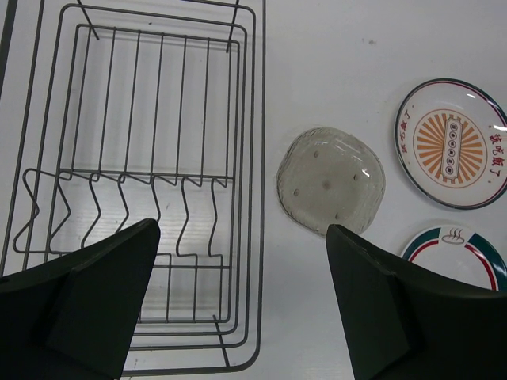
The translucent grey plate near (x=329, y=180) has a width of 149 millimeters.
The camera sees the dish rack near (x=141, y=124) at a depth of 403 millimeters.
